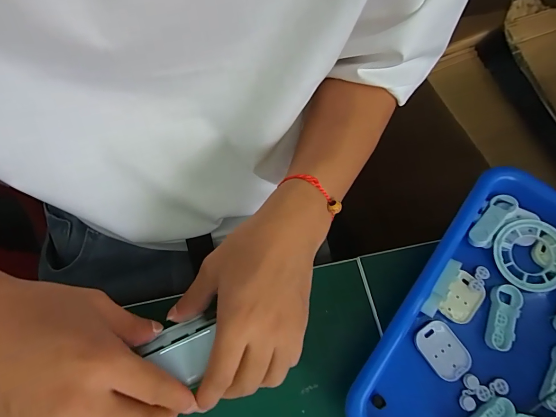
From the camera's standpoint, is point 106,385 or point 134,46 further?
point 134,46

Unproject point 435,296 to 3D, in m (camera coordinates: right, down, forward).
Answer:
(0.117, 0.067, 0.265)

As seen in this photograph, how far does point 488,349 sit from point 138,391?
0.828ft

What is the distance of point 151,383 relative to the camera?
6.95 inches

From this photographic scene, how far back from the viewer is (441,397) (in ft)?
0.843

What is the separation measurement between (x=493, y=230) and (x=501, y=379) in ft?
0.370

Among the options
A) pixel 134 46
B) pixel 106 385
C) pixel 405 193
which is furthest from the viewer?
pixel 405 193

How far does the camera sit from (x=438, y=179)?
0.604 meters

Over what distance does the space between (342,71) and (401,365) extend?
23.2 centimetres

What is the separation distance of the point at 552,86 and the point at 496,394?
2.143 ft

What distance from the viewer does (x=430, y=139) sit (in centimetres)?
61.5

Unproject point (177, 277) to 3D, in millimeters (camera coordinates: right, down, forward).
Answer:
(-104, 71, 328)

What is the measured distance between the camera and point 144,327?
8.30 inches

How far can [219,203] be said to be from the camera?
0.285 meters

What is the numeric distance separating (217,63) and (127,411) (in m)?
0.212

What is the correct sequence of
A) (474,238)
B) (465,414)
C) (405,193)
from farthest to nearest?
(405,193)
(474,238)
(465,414)

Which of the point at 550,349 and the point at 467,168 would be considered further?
the point at 467,168

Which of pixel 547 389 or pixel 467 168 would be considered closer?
pixel 547 389

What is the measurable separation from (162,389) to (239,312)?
2.42 inches

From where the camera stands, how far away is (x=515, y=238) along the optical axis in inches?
11.73

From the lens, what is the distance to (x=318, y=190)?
0.234 metres

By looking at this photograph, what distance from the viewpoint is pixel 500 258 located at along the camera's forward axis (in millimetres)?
292

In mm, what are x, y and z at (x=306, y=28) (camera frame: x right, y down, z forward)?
(16, -107, 199)
